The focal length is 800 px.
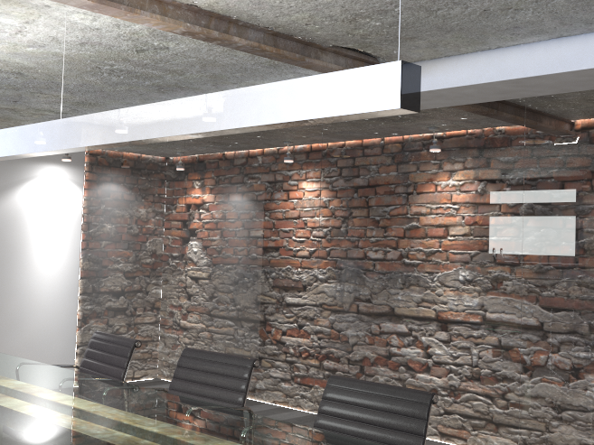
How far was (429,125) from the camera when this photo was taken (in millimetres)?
4591

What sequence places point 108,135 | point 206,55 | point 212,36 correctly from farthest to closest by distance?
point 206,55, point 212,36, point 108,135

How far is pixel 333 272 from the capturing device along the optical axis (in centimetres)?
508

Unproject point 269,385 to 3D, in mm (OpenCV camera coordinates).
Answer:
(-180, 1102, 5446)

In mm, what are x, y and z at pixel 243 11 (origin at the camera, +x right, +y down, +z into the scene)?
(-192, -765, 2899)

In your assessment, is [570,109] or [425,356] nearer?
[570,109]

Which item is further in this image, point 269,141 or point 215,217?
point 215,217

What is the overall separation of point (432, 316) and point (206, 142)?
2410mm

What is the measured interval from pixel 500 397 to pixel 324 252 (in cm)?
150

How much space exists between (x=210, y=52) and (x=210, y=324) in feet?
9.27

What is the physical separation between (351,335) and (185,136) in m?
2.75

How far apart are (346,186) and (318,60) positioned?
1798mm

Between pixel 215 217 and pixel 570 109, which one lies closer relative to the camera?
pixel 570 109

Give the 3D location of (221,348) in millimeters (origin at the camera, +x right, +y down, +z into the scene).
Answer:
(-543, 909, 5831)

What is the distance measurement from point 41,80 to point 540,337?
9.65 feet

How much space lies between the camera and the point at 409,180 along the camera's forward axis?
15.3 feet

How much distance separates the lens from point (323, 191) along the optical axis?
17.0 ft

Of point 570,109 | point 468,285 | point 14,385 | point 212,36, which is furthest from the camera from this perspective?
point 468,285

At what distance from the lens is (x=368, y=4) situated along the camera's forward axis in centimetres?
274

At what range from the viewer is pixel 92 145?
278 cm

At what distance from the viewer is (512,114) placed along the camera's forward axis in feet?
13.8

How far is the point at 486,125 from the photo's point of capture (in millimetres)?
4311

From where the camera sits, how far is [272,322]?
546 centimetres
